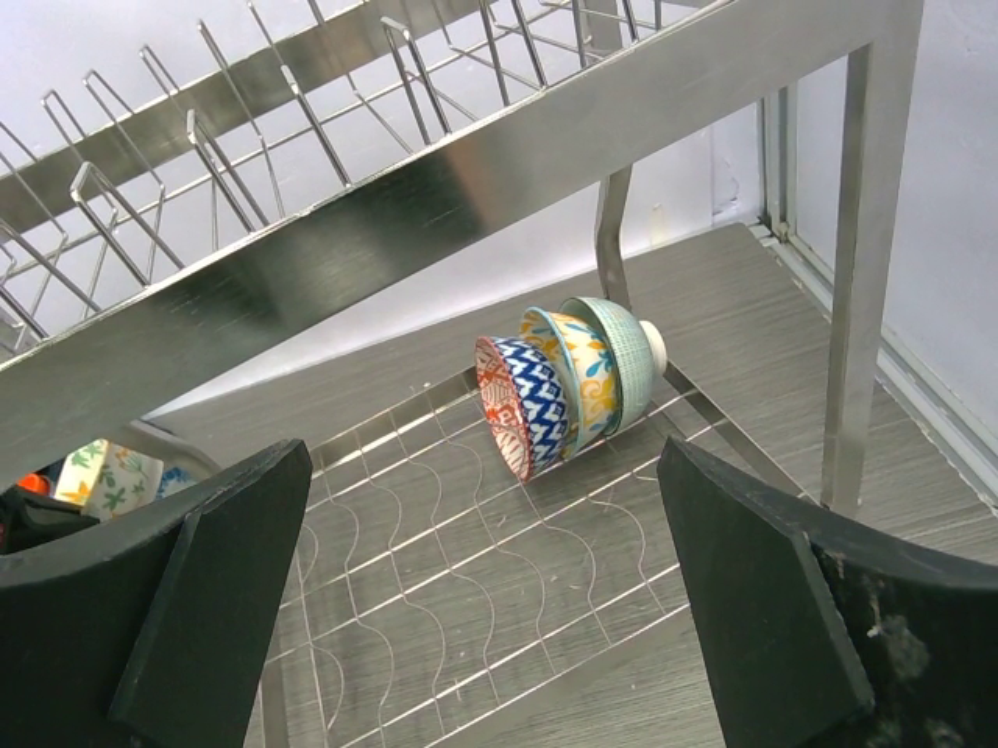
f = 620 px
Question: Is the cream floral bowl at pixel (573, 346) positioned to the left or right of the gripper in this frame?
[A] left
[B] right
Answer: [B] right

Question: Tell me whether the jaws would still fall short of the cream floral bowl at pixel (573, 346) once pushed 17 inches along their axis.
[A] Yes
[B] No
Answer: [B] No

